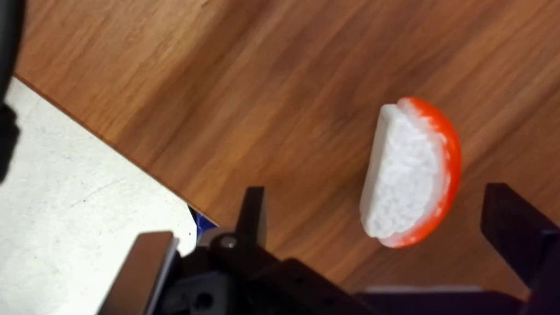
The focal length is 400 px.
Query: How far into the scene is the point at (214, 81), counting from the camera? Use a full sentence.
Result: The distance between the lens and the point at (214, 81) is 16.1 cm.
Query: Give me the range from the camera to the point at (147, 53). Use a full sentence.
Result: In camera coordinates, the point at (147, 53) has a depth of 15.9 cm.
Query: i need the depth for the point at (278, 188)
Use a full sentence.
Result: The distance between the lens and the point at (278, 188) is 17.5 cm.
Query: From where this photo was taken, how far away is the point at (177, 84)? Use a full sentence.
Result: The depth of the point at (177, 84) is 16.2 cm.
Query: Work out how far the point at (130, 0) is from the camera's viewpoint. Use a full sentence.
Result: The point at (130, 0) is at a depth of 15.3 cm.
